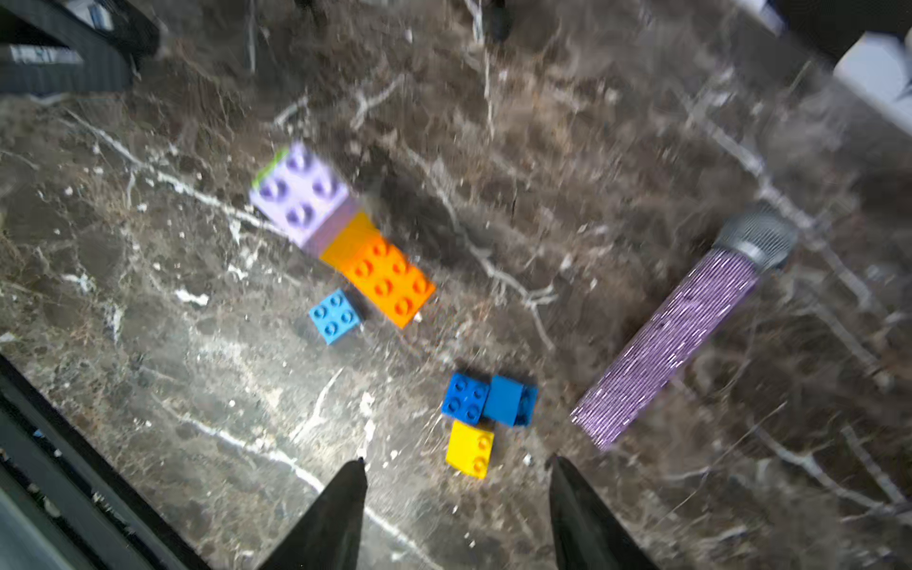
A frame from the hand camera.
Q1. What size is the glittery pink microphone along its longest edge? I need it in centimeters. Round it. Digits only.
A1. 23

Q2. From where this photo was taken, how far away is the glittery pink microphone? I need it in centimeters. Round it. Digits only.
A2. 25

